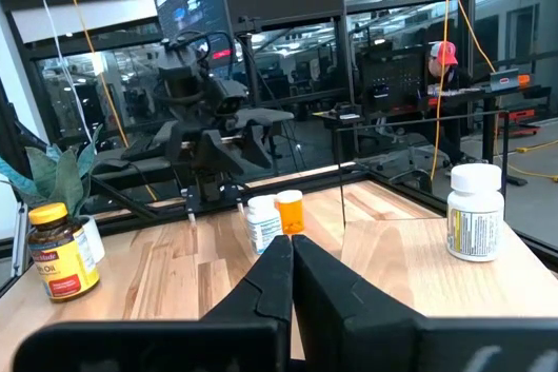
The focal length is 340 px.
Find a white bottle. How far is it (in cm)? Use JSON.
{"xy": [474, 199], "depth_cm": 33.8}
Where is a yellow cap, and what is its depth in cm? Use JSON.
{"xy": [51, 212], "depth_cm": 46.4}
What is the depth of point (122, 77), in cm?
324.4
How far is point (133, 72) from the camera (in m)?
3.24
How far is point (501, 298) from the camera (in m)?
0.29
